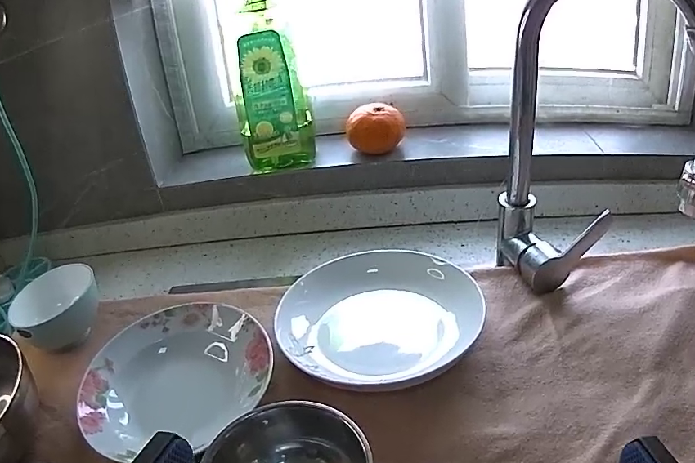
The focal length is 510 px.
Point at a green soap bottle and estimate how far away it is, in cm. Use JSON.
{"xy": [271, 91], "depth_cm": 53.8}
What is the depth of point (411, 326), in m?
0.449
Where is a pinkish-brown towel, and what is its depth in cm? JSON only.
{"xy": [565, 459], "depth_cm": 33.4}
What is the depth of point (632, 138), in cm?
64.8
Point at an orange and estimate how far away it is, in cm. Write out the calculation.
Location: (374, 127)
Edges: (345, 129), (405, 129)
Size in the image = 405 − 345 = 60 px
Physical size ≈ 7.5 cm
Distance = focal length × physical size / size in the image = 510 × 7.5 / 60 = 63.8 cm
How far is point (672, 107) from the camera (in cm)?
68.2
